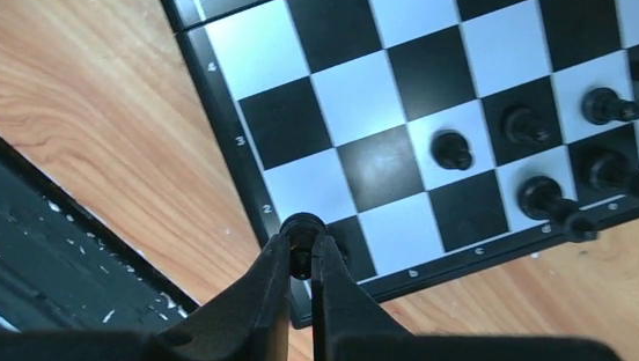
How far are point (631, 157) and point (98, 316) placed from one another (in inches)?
10.20

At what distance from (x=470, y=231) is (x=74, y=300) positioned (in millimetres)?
191

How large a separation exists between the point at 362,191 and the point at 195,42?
0.301ft

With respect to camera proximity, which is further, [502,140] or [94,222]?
[94,222]

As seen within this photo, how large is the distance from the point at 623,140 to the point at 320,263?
0.548ft

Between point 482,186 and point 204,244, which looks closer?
point 482,186

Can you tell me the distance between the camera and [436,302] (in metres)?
0.25

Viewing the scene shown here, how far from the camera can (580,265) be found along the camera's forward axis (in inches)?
9.79

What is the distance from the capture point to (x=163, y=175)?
22.7cm

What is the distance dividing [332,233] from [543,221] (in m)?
0.10

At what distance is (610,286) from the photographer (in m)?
0.25

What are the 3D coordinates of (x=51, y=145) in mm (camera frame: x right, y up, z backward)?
(-119, 16, -221)

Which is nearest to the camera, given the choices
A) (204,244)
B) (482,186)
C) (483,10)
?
(483,10)

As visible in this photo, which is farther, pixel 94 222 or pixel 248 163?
pixel 94 222

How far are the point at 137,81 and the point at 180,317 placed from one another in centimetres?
11.6

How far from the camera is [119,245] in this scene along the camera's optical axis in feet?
0.78

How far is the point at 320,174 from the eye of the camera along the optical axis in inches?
8.37

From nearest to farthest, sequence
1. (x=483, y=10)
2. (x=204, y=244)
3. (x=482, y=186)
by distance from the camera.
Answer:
1. (x=483, y=10)
2. (x=482, y=186)
3. (x=204, y=244)

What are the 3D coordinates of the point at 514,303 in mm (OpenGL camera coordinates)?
(100, -63, -253)

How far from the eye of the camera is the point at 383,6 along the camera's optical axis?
195 mm

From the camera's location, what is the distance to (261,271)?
4.35 inches

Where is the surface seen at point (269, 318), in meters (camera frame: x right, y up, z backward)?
(-0.009, -0.024, -0.085)

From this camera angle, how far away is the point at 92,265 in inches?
9.35
